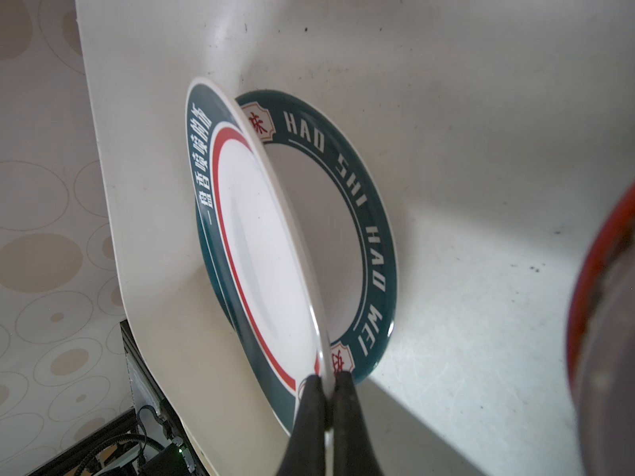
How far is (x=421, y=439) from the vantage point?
0.490 feet

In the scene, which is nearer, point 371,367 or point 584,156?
point 584,156

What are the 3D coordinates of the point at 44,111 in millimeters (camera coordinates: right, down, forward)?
(-400, -175, 411)

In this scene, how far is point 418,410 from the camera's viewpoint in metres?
0.146

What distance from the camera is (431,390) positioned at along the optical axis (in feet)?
0.454

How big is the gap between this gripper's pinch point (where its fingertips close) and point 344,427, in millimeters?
27

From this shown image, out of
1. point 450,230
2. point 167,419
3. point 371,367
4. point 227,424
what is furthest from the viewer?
point 167,419

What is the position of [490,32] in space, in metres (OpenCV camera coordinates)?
(0.059, -0.066, 0.087)

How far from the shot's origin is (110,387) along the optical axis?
667mm

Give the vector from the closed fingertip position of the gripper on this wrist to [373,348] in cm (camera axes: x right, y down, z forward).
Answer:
(2.4, 0.2, 3.7)

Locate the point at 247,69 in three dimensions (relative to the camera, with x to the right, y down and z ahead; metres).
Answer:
(-0.045, -0.104, 0.176)

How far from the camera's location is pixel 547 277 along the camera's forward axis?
0.094 metres

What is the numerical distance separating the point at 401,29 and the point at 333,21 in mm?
38

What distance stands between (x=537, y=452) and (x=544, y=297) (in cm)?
6.8

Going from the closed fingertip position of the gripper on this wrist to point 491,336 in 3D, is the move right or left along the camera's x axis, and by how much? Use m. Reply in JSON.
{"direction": "right", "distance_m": 0.072}

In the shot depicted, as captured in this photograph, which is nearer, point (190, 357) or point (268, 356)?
point (268, 356)

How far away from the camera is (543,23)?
78mm

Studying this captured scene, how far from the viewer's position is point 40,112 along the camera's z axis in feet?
1.339

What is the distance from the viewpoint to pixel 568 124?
0.266 feet

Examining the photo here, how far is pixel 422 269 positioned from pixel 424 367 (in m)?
0.051

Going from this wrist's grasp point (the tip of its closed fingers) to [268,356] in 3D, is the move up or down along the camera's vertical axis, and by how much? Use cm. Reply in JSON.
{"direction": "down", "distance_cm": 2.3}

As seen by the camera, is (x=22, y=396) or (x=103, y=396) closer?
(x=22, y=396)

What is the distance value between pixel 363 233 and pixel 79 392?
0.802 m

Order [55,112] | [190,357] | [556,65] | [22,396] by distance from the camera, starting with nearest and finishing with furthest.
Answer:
1. [556,65]
2. [190,357]
3. [55,112]
4. [22,396]

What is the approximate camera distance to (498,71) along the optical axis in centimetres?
8.9

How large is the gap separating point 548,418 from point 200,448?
0.188 m

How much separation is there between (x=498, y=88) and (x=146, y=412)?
781 millimetres
